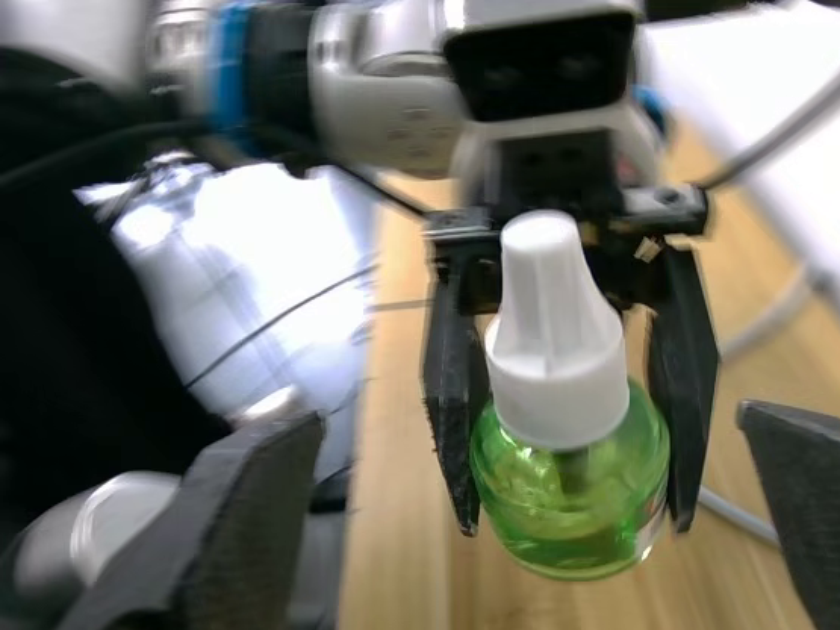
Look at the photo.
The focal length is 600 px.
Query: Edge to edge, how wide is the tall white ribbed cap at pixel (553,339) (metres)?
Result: 0.024 metres
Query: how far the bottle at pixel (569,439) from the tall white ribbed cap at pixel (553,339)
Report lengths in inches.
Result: 0.8 inches
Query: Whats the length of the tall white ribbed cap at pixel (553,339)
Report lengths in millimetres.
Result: 43 millimetres
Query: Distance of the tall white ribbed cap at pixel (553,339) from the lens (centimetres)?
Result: 9.9 centimetres
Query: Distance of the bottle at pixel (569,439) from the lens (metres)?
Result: 0.109 metres
